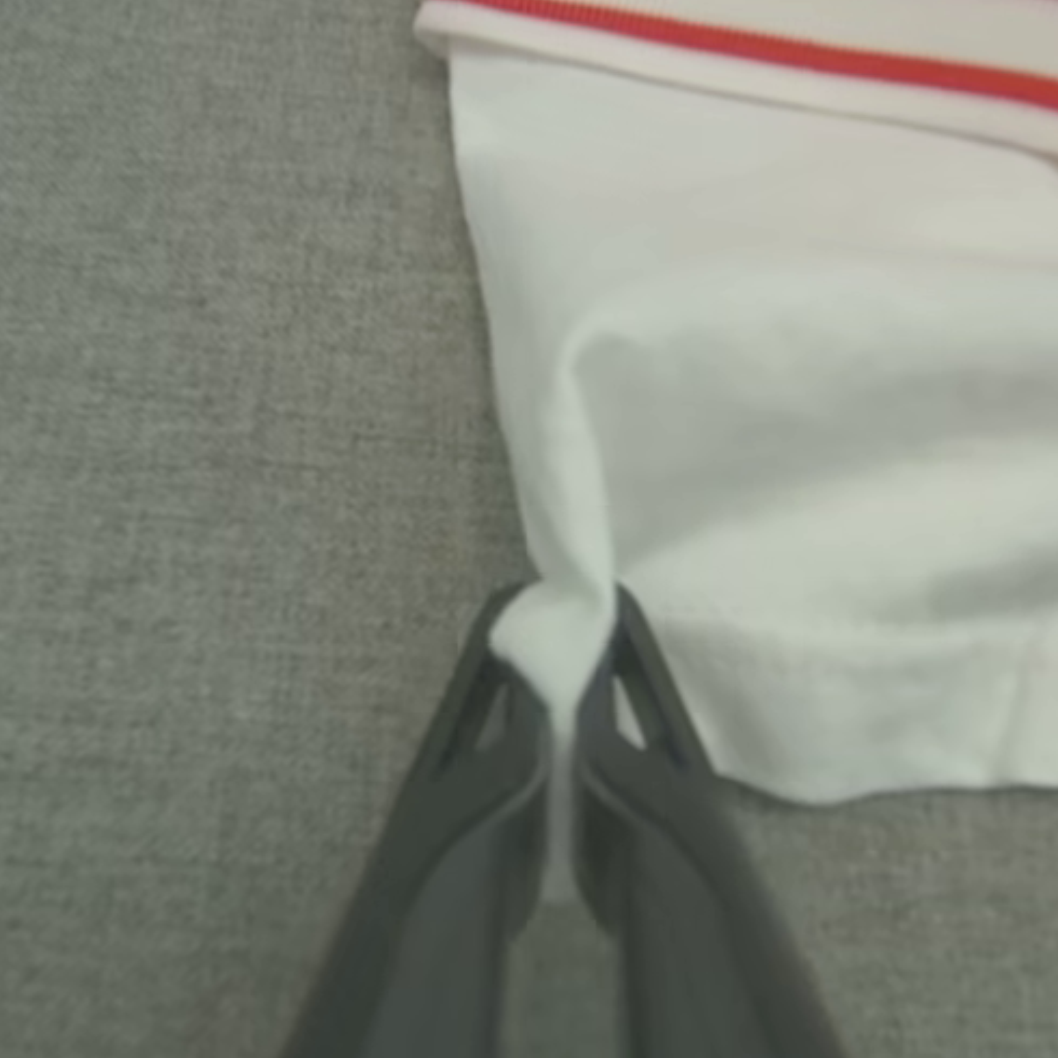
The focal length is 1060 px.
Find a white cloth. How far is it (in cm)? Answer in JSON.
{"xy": [1002, 465], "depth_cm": 10.4}
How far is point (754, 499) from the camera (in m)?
0.102
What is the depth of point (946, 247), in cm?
11.2
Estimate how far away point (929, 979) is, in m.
0.102
